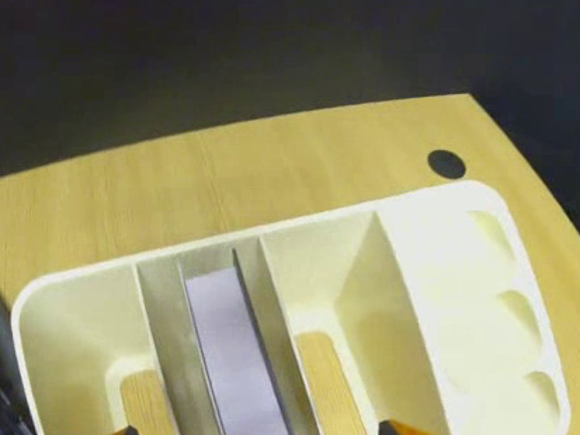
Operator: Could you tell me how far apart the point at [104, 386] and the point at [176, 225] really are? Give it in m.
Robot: 0.220 m.
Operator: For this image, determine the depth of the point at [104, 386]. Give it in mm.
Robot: 364 mm.
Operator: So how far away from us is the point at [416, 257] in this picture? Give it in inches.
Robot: 11.6 in.
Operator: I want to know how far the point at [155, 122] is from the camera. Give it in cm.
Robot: 53.5 cm.
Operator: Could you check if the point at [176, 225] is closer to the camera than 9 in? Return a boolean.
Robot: False
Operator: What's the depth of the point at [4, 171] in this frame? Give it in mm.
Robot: 509 mm.
